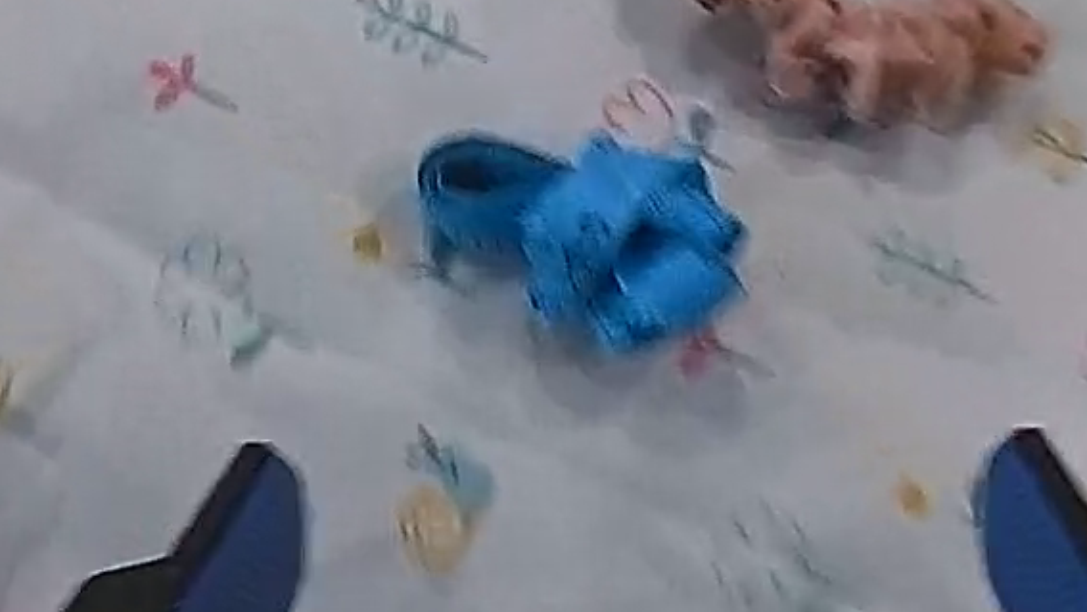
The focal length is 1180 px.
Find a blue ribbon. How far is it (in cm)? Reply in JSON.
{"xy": [627, 244], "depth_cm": 17.3}
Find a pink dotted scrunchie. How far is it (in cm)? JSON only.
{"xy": [925, 54], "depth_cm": 19.9}
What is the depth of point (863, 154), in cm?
20.9
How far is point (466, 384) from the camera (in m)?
0.180
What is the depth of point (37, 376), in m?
0.166
